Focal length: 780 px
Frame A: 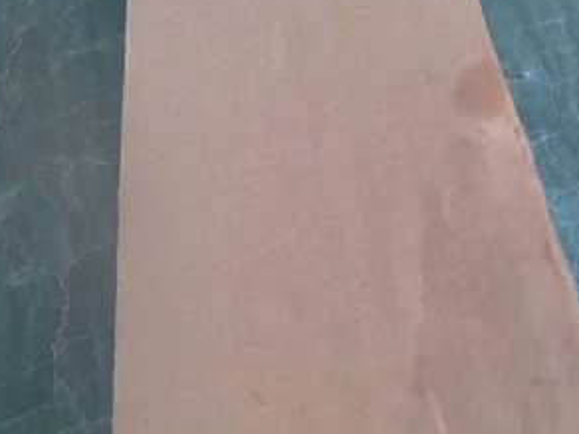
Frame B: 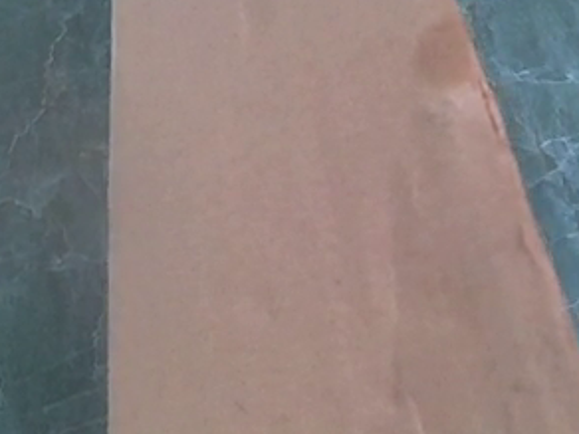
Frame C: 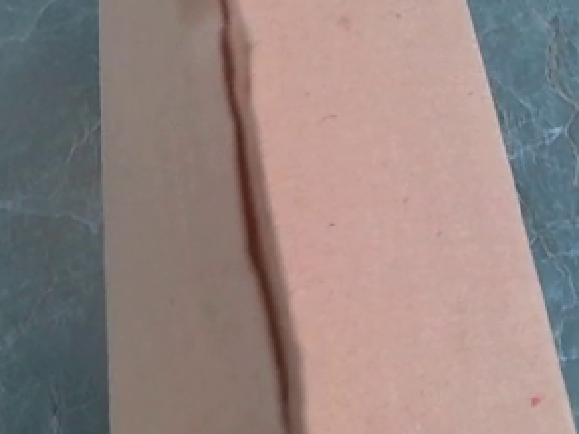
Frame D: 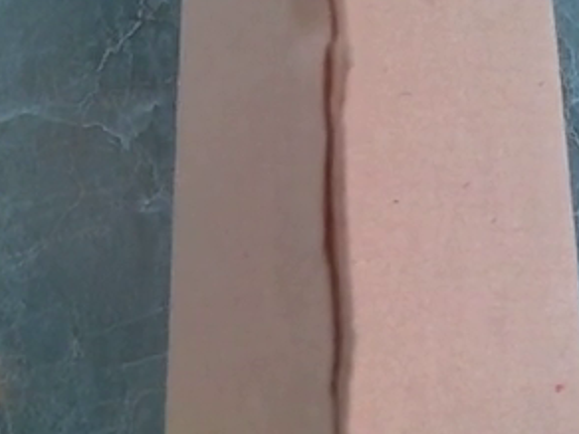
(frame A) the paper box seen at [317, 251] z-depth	0.07 meters
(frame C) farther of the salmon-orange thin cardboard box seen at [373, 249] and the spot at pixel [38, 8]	the spot at pixel [38, 8]
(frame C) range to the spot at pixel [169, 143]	0.07 meters
